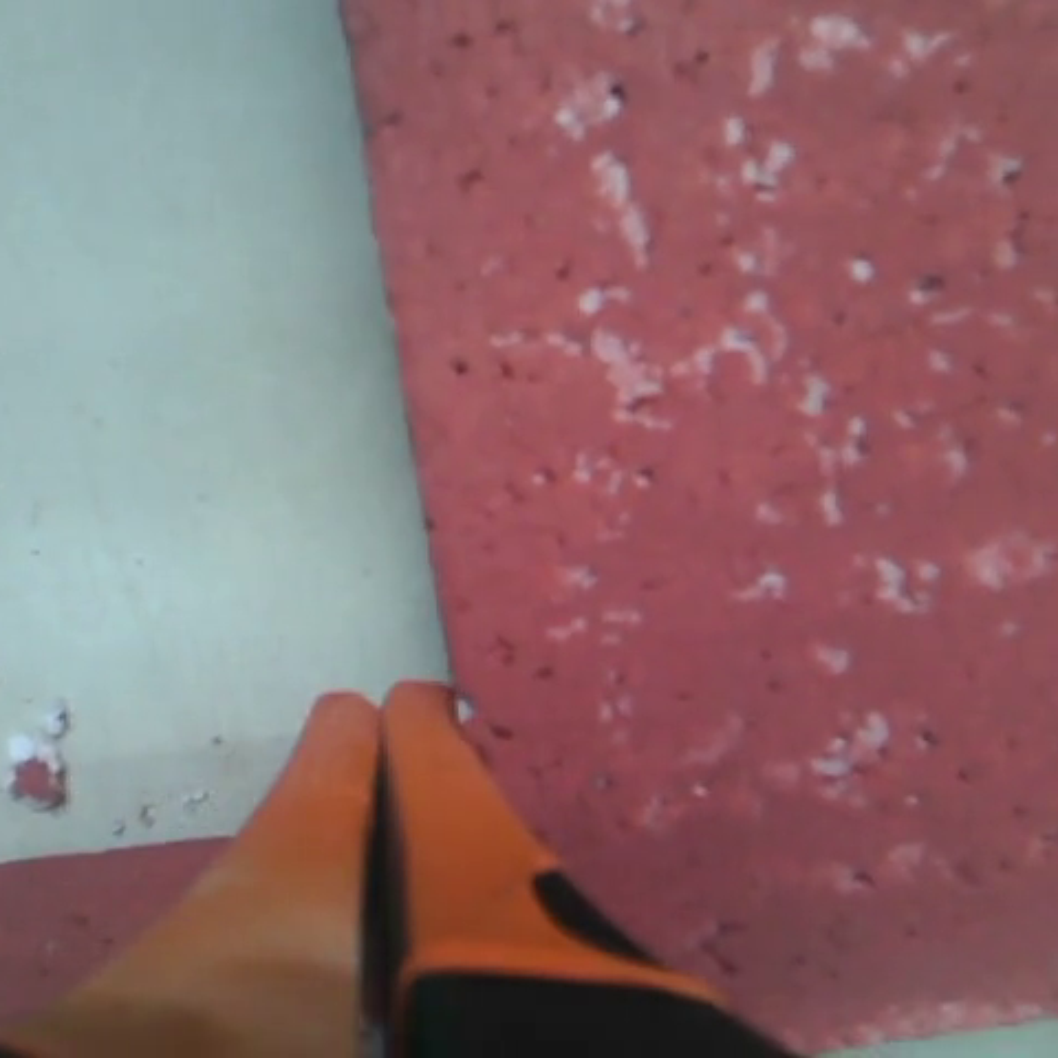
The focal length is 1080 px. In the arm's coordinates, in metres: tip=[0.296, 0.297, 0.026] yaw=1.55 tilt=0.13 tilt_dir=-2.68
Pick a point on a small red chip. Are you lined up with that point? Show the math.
Small red chip: at (38, 770)
Where the gripper would land: (398, 653)
Gap right in the image ≈ -0.052 m
Gap up in the image ≈ -0.019 m
Image right, in the arm's axes = (cos(yaw), sin(yaw)) = (cos(1.55), sin(1.55)) = (0.021, 1.000)
Image up, in the arm's axes = (-sin(yaw), cos(yaw)) = (-1.000, 0.021)
Move = gap right × image right + gap up × image up = -0.052 × (0.021, 1.000) + (-0.019) × (-1.000, 0.021) = (0.018, -0.052) m
Target = tip + move = (0.296, 0.297) + (0.018, -0.052) = (0.314, 0.245) m
Distance to move = √(0.018² + (-0.052)²) = 0.055 m
Lined up (within 0.02 m)? 0.055 ≥ 0.02, so no
